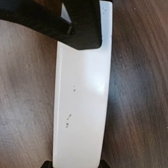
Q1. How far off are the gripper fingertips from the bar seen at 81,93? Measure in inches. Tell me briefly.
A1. Close to 2 inches.

